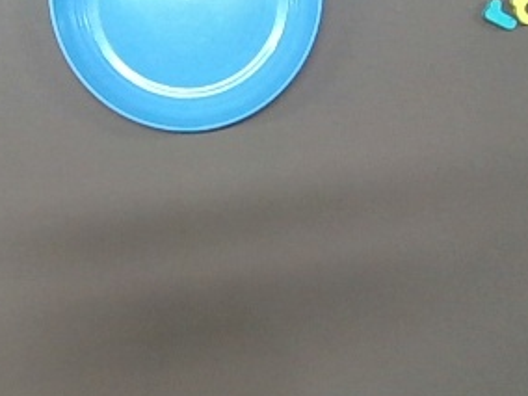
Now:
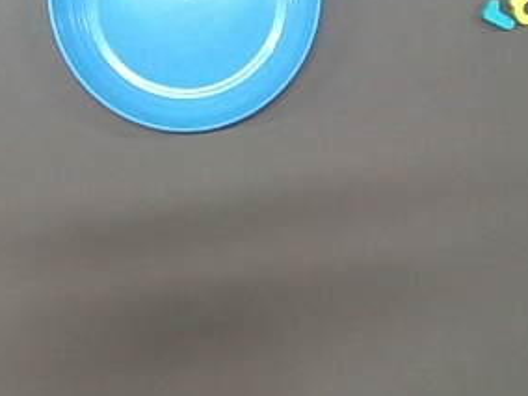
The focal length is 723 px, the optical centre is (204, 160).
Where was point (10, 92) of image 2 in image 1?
[10, 91]
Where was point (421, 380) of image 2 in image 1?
[421, 380]
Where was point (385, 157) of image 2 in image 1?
[387, 156]
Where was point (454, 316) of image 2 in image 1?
[455, 317]
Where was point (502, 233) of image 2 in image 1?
[504, 233]
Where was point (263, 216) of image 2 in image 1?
[263, 216]
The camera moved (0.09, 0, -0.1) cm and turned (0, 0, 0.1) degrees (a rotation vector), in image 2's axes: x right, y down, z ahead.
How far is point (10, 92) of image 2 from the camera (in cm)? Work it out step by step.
In image 1: (10, 91)
Lens distortion: small
Corrected for the turn = (10, 91) rotated by (0, 0, -0.1) degrees = (10, 91)
Disparity in y = 91 - 92 = -1 px, too small to triangulate
Depth ≈ 55.7 cm
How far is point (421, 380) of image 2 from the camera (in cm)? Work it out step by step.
In image 1: (421, 380)
Lens distortion: small
Corrected for the turn = (421, 380) rotated by (0, 0, -0.1) degrees = (421, 380)
Disparity in x = 421 - 421 = 0 px, too small to triangulate
Depth ≈ 59.3 cm
